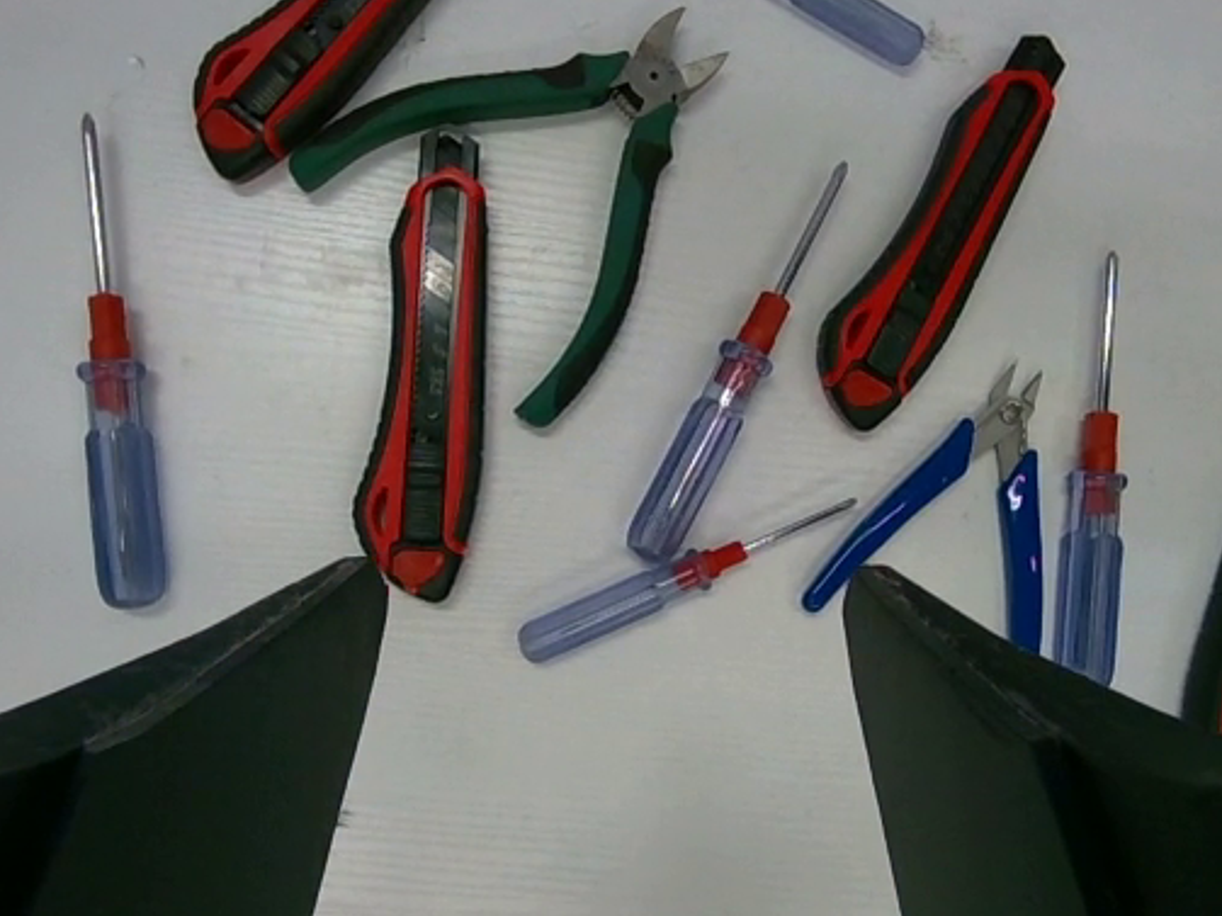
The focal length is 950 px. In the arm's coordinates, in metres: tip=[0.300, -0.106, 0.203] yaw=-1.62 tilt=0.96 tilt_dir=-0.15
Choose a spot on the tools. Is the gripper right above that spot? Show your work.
Tools: at (428, 387)
Going straight down, the gripper lands at: (558, 558)
Error right in the picture ≈ -0.044 m
Error up in the picture ≈ 0.057 m
Picture right, in the arm's axes = (cos(yaw), sin(yaw)) = (cos(-1.62), sin(-1.62)) = (-0.049, -0.999)
Picture up, in the arm's axes = (-sin(yaw), cos(yaw)) = (0.999, -0.049)
Move = error right × picture right + error up × picture up = -0.044 × (-0.049, -0.999) + 0.057 × (0.999, -0.049) = (0.059, 0.041) m
Goal = tip + move = (0.300, -0.106) + (0.059, 0.041) = (0.359, -0.065) m
Distance to move = √(0.059² + 0.041²) = 0.072 m
Lined up (within 0.02 m)? 0.072 ≥ 0.02, so no
